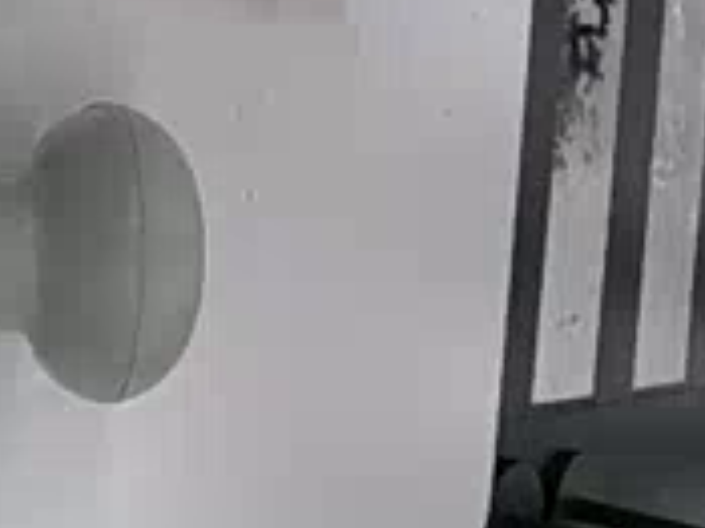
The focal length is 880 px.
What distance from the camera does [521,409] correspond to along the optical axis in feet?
7.467

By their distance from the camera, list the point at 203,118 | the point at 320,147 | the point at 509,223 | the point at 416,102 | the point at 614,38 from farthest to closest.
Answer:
the point at 614,38 > the point at 509,223 > the point at 416,102 > the point at 320,147 > the point at 203,118

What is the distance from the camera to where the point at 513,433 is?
7.409 ft

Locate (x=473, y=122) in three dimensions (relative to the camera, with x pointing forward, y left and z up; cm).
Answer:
(45.0, -5.9, 7.2)

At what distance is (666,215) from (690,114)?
401 millimetres

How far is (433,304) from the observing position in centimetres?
43.1

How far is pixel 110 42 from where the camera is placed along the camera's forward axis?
26.6 centimetres

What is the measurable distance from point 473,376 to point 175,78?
248 millimetres

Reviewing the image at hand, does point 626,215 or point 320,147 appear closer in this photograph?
point 320,147

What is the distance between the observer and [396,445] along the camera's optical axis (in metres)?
0.416

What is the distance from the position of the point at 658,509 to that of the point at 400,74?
3.163 meters

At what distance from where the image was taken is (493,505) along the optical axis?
2116 millimetres

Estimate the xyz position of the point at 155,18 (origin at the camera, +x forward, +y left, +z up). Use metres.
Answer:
(0.279, 0.065, 0.080)

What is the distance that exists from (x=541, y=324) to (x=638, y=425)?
0.860 metres

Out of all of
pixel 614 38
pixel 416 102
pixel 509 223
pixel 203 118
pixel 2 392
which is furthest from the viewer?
pixel 614 38

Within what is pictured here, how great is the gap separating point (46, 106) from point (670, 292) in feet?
10.191

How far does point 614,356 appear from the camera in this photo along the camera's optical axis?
275.7 cm

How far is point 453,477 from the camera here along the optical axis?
0.461 meters

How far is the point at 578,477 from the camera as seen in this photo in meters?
2.577

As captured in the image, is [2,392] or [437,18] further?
[437,18]

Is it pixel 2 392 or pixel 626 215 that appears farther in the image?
pixel 626 215

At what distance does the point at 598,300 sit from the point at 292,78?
240.8cm

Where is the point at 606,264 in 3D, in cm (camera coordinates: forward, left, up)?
(264.4, -72.6, 0.2)
